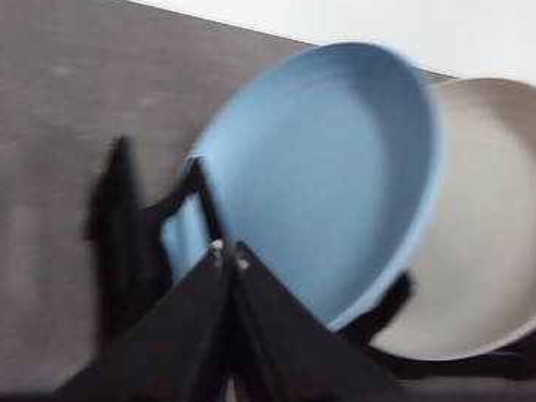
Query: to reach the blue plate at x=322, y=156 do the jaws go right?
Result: Yes.
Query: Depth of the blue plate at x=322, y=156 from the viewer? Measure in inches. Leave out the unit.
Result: 16.9
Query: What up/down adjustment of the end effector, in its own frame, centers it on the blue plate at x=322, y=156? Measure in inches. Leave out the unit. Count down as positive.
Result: 3.8
